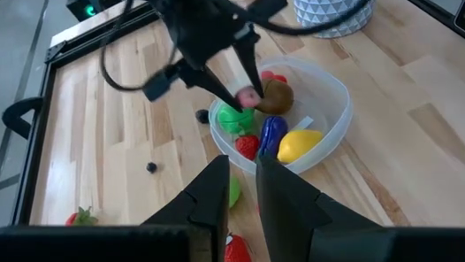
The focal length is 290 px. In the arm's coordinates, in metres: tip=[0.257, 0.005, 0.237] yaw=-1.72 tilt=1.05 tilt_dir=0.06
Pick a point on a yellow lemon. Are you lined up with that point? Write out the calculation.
Yellow lemon: at (301, 140)
Where the gripper would land if lowered vertically: below the picture
Error right in the picture ~ 0.016 m
Error up in the picture ~ 0.134 m
Picture right, in the arm's axes = (cos(yaw), sin(yaw)) = (cos(-1.72), sin(-1.72)) = (-0.149, -0.989)
Picture up, in the arm's axes = (-sin(yaw), cos(yaw)) = (0.989, -0.149)
Move = error right * picture right + error up * picture up = 0.016 * (-0.149, -0.989) + 0.134 * (0.989, -0.149) = (0.130, -0.036) m
Goal = tip + move = (0.257, 0.005) + (0.130, -0.036) = (0.387, -0.031) m
Distance to move = sqrt(0.130**2 + (-0.036)**2) = 0.135 m
Lined up (within 0.02 m)? 0.135 >= 0.02, so no
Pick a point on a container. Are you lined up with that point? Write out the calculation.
Container: at (322, 99)
Where the gripper would land if lowered vertically: below the picture
Error right in the picture ~ 0.056 m
Error up in the picture ~ 0.229 m
Picture right, in the arm's axes = (cos(yaw), sin(yaw)) = (cos(-1.72), sin(-1.72)) = (-0.149, -0.989)
Picture up, in the arm's axes = (-sin(yaw), cos(yaw)) = (0.989, -0.149)
Move = error right * picture right + error up * picture up = 0.056 * (-0.149, -0.989) + 0.229 * (0.989, -0.149) = (0.218, -0.090) m
Goal = tip + move = (0.257, 0.005) + (0.218, -0.090) = (0.475, -0.085) m
Distance to move = sqrt(0.218**2 + (-0.090)**2) = 0.236 m
Lined up (within 0.02 m)? 0.236 >= 0.02, so no
